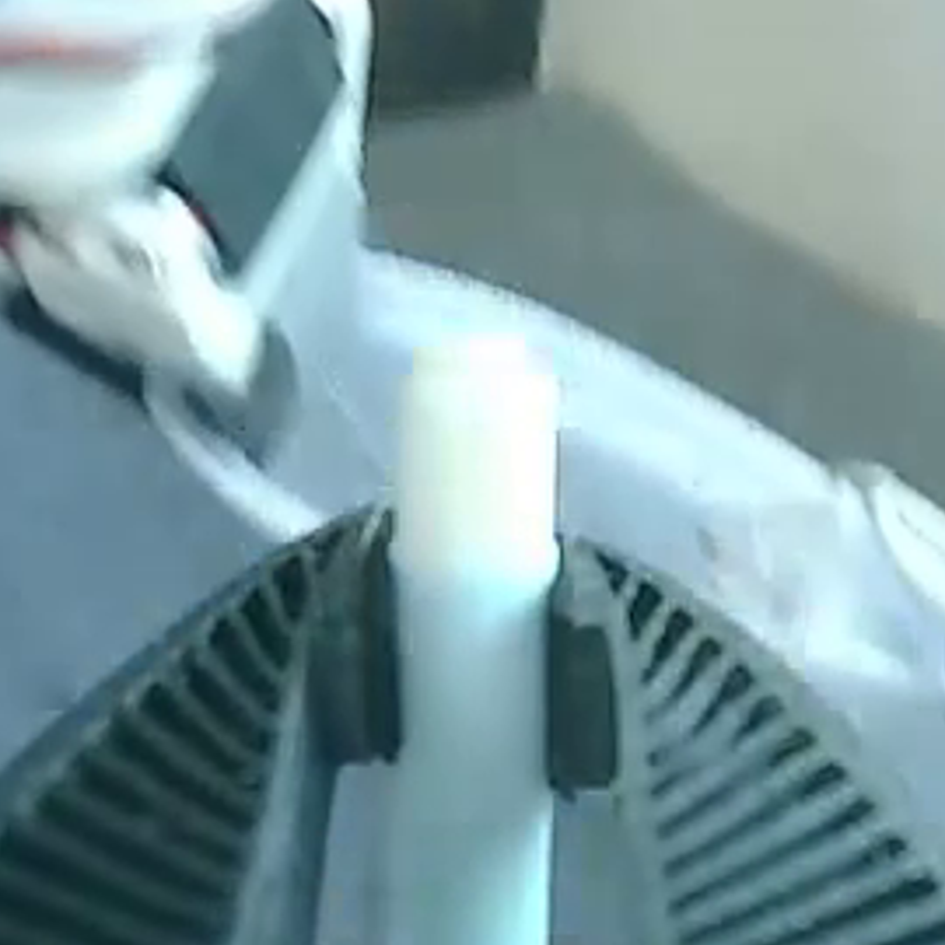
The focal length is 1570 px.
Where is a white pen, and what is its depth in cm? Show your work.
Pixel: (477, 421)
Endpoints: (405, 718), (545, 720)
Size in the image = sqrt((545 - 405)**2 + (720 - 718)**2) = 140 px
Physical size ~ 1.1 cm
Distance from the camera = focal length * physical size / size in the image = 1570 * 1.1 / 140 = 12.3 cm
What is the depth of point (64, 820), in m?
0.092
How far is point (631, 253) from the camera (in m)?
0.663
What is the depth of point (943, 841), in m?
0.092
